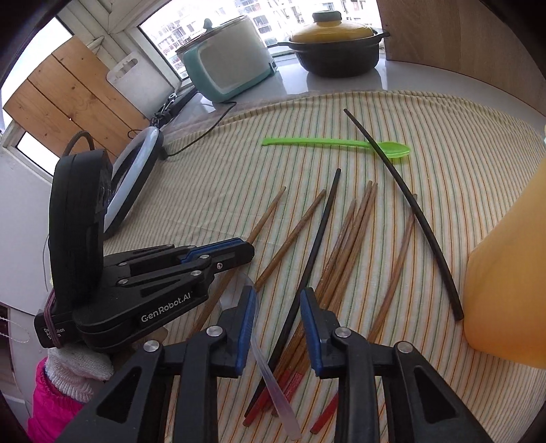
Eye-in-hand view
Q: What depth does the camera see the point at (x=285, y=314) at, in centimeters? A rough figure will do.
A: About 16 centimeters
Q: Looking at this photo, what's the depth of the point at (x=285, y=320), in centimeters? A rough figure will do.
A: About 16 centimeters
Q: Is the point at (x=278, y=234) at a shallower depth than the point at (x=374, y=246)? Reply YES or NO.
A: NO
Q: Determine whether the point at (x=265, y=277) is positioned at a distance of less than 30 centimeters from the camera. Reply YES or NO.
A: YES
